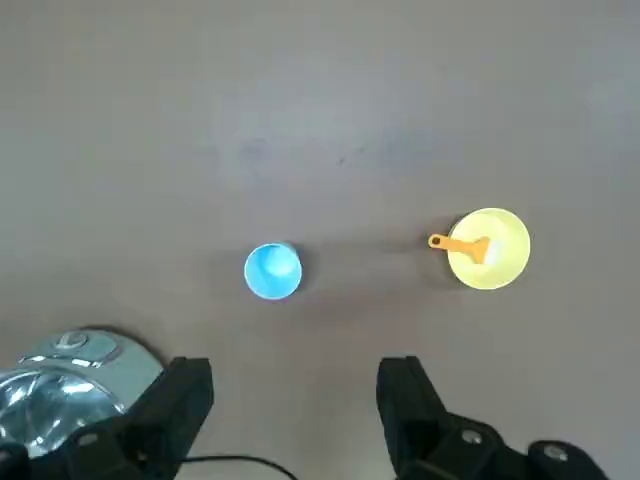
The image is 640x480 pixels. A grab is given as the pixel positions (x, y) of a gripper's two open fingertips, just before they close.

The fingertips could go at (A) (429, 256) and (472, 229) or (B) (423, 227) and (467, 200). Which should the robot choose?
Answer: A

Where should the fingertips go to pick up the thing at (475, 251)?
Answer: [[459, 284], [485, 231]]

